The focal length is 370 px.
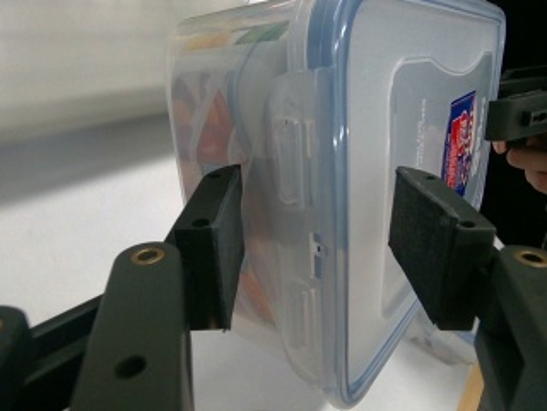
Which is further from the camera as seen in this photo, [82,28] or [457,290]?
[82,28]

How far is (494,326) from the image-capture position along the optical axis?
0.072 m

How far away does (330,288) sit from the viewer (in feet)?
0.364

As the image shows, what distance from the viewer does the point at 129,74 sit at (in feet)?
0.903

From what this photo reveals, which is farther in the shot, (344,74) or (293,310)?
(293,310)

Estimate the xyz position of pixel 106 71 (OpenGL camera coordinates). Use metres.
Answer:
(-0.116, 0.094, -0.266)

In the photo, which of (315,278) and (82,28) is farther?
(82,28)

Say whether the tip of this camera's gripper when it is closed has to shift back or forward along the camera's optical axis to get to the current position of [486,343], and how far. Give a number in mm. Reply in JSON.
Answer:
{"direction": "back", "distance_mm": 35}

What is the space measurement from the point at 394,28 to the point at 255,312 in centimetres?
11.6

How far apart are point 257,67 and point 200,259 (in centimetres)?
5.8

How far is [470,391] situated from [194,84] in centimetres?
31.4

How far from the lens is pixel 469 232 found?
0.254 feet

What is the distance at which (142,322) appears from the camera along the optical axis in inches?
2.38

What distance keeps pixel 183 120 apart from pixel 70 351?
0.319 feet

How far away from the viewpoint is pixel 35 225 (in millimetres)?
201

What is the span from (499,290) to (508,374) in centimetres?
1.5

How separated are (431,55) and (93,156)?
0.663 ft

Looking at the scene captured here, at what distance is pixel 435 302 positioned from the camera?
0.086 meters

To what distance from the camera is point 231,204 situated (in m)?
0.097

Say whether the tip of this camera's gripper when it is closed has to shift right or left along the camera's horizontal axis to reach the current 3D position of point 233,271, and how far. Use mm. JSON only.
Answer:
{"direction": "left", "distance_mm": 21}

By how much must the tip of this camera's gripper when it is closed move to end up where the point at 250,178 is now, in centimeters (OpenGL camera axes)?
(-1.8, 0.4, -1.6)

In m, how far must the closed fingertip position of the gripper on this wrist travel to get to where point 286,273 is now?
0.033

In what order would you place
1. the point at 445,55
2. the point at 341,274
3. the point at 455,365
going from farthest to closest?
the point at 455,365
the point at 445,55
the point at 341,274

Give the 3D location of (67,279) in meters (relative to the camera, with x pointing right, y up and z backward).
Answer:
(-0.104, -0.038, -0.194)

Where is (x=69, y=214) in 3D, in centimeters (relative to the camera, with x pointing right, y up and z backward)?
(-11.3, -0.5, -21.2)

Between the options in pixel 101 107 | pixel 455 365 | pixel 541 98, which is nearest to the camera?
pixel 541 98

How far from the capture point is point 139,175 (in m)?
0.249
